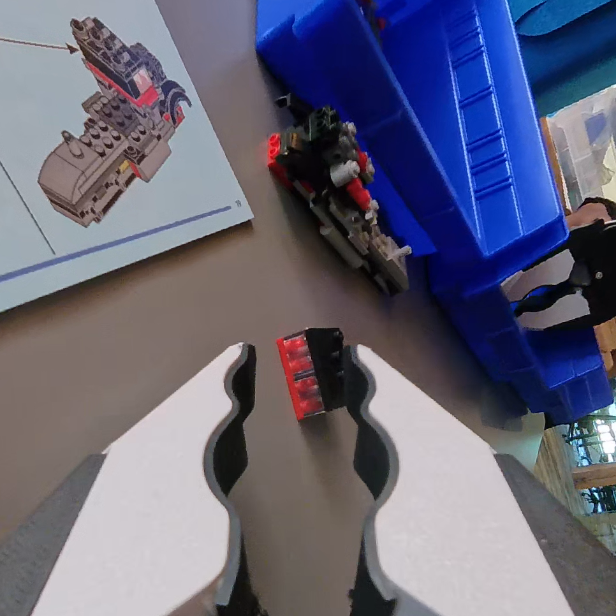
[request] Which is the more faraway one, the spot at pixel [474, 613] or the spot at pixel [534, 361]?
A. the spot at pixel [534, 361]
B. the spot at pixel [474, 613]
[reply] A
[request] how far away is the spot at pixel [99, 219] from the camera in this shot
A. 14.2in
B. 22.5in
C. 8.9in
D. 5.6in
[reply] D
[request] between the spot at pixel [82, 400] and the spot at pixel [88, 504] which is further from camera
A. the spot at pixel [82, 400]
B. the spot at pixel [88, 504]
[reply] A
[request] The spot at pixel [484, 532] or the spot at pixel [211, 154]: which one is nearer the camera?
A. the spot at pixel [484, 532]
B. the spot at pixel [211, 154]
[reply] A
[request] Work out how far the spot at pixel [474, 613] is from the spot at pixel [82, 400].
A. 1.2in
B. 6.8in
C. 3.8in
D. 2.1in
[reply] C
